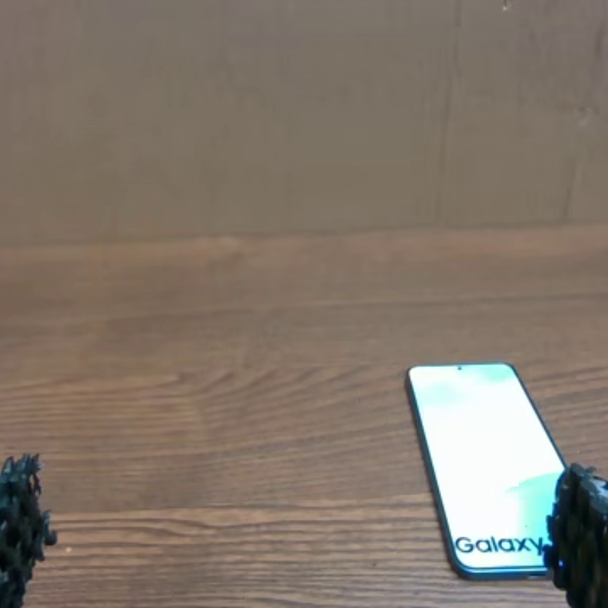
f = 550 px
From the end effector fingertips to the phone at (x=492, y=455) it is 24.5 cm.
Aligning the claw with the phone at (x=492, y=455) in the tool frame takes 10.7 cm right and 14.0 cm down.
